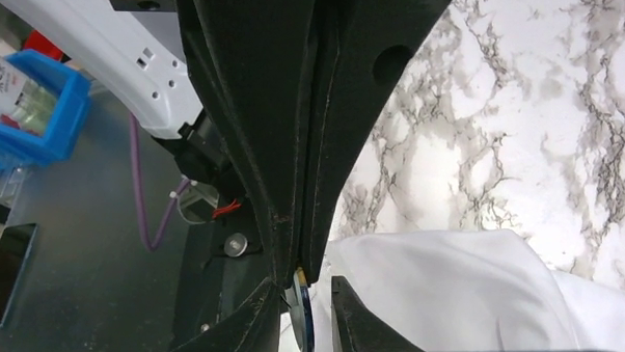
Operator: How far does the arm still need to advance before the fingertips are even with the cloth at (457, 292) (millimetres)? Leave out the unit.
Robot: 66
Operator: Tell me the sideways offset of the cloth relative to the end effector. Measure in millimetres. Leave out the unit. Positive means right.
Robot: 99
